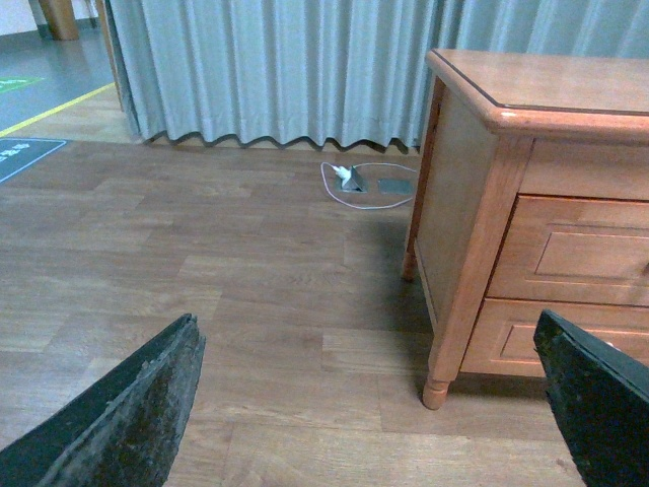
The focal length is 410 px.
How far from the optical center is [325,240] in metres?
1.15

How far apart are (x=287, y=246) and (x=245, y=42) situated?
3.004 ft

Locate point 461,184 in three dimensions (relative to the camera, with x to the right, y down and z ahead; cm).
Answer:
(18.3, -8.7, 53.6)

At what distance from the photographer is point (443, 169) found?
65.6 cm

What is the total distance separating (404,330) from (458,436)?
254 mm

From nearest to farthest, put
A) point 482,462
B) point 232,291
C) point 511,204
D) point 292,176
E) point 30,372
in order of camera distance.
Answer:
point 511,204
point 482,462
point 30,372
point 232,291
point 292,176

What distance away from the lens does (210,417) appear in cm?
67.8

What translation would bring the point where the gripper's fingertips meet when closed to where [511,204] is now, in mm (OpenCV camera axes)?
(201, -69, 351)

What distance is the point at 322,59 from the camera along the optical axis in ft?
5.17

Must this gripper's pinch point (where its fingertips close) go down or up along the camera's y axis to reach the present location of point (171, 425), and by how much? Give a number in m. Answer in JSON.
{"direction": "down", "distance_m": 0.018}

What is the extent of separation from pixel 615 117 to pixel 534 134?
76mm

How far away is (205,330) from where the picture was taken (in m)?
0.85

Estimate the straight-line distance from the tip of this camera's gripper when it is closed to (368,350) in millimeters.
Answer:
740

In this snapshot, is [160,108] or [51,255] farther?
[160,108]

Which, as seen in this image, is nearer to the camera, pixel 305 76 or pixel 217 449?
pixel 217 449

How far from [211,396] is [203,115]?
1296 millimetres

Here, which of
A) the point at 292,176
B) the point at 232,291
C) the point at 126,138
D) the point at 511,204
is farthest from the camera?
the point at 126,138

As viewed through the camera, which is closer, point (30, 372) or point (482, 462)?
point (482, 462)

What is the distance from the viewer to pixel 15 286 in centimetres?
94.6

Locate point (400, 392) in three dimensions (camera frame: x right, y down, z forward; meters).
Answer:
(0.137, 0.257, 0.728)

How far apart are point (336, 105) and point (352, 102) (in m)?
0.07

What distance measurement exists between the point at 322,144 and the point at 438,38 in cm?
61.8

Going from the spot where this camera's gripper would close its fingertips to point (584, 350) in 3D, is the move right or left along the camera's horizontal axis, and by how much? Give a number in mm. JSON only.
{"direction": "right", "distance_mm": 42}

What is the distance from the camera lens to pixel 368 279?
1.01 m

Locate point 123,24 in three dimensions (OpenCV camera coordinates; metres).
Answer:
(-0.734, -0.821, 1.465)

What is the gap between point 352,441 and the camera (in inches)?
25.45

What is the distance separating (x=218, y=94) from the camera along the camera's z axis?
5.436ft
